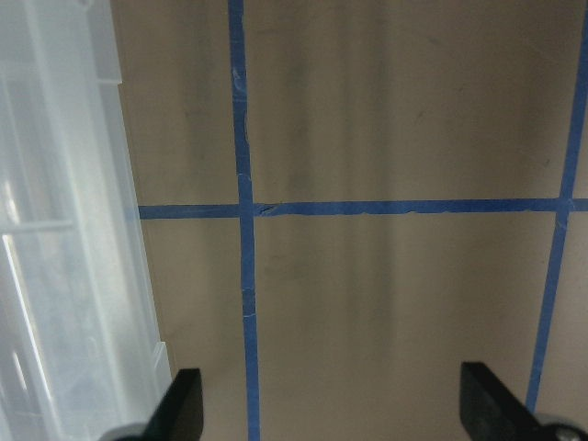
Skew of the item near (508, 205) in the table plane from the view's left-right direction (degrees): 1°
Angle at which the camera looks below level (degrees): 74°
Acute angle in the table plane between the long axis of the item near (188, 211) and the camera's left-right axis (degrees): 1°
